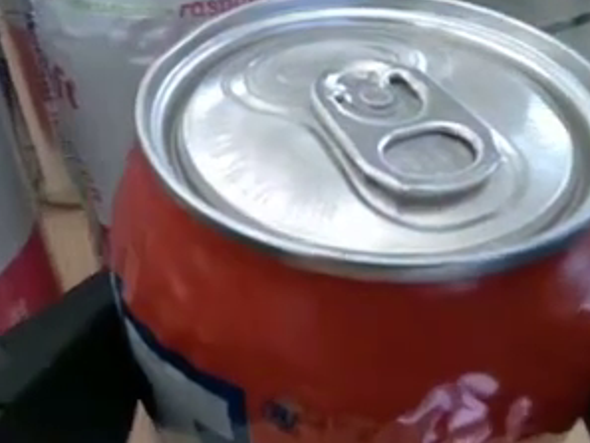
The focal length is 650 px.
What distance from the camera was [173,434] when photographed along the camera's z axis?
8.6cm

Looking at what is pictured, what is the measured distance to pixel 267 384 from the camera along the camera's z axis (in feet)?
0.233

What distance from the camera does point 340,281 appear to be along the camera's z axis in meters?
0.066

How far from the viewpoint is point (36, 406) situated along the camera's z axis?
0.062 meters

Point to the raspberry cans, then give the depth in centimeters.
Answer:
(167, 6), 12.3 centimeters

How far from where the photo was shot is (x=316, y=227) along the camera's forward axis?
6.7 cm

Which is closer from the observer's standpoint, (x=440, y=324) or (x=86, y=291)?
(x=440, y=324)

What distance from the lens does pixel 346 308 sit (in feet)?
0.218

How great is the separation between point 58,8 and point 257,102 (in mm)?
72

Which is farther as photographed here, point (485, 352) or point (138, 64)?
point (138, 64)

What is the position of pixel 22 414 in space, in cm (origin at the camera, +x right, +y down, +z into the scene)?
(-2.6, 1.9, 6.3)

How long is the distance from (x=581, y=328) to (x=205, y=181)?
4.4cm

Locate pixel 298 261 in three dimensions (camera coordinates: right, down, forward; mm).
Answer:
(0, 4, 65)

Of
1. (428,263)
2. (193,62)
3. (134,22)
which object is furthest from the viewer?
(134,22)

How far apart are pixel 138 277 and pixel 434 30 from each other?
53mm

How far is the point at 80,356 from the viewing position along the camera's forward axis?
0.237 ft

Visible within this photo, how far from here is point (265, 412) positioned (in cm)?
7.3
